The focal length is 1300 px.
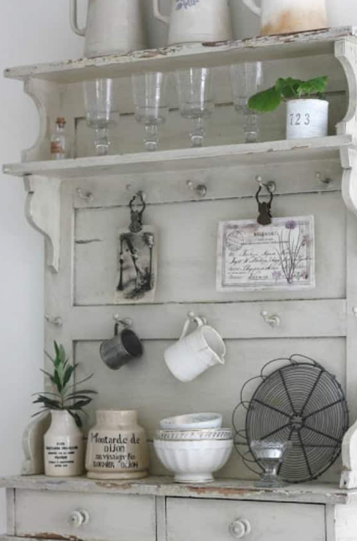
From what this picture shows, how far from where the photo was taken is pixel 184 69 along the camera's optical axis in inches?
112

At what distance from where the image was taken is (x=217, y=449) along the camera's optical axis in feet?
8.82

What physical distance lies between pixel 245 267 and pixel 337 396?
13.8 inches

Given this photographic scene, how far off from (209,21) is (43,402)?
0.93m

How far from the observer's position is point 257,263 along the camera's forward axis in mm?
2807

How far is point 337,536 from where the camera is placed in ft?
8.23

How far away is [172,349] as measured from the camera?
283 cm

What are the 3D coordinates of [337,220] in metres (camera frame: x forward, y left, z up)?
(2.74, -0.34, 0.11)

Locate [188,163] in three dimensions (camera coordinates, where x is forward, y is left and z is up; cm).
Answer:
(284, -2, 23)

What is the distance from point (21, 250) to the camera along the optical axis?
10.5ft

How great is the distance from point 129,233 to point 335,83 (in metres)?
0.59

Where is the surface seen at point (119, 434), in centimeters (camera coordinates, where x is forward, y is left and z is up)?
(282, 13, -35)

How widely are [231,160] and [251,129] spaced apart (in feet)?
0.27

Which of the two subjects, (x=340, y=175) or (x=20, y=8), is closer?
(x=340, y=175)

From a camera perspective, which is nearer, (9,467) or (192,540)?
(192,540)

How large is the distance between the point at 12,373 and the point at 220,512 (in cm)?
78

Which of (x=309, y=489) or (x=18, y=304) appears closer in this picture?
(x=309, y=489)

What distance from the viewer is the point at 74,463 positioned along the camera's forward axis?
2.91 m

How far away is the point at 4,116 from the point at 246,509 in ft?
3.97

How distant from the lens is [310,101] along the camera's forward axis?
104 inches

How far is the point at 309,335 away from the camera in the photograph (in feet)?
9.02
